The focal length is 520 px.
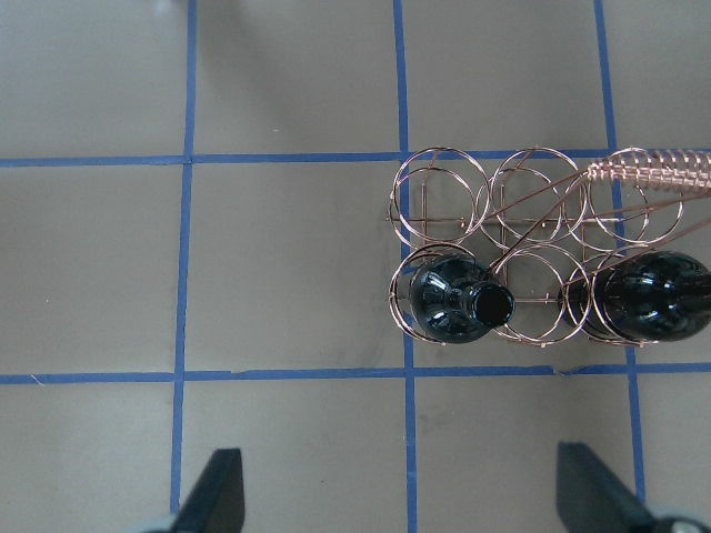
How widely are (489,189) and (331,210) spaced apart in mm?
174

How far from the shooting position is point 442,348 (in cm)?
55.4

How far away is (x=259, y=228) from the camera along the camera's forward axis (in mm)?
570

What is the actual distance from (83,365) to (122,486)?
0.13 m

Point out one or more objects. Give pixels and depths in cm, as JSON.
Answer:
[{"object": "basket", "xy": [523, 215], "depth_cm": 57.3}]

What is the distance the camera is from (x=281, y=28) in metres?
0.60

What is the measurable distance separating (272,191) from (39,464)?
37.8cm

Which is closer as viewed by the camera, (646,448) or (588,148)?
(646,448)

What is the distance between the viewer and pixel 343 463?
0.54 metres

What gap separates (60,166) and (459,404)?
512 mm

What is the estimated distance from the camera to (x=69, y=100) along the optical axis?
0.59 metres

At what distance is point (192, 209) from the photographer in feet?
1.88

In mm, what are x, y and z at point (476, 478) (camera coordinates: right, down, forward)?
(123, 220, 537)

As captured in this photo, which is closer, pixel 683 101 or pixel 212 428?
pixel 212 428

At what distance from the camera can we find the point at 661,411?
0.55m

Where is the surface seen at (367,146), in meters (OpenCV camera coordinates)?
(0.010, -0.136, 0.582)

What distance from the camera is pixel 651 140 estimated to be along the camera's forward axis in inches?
22.99
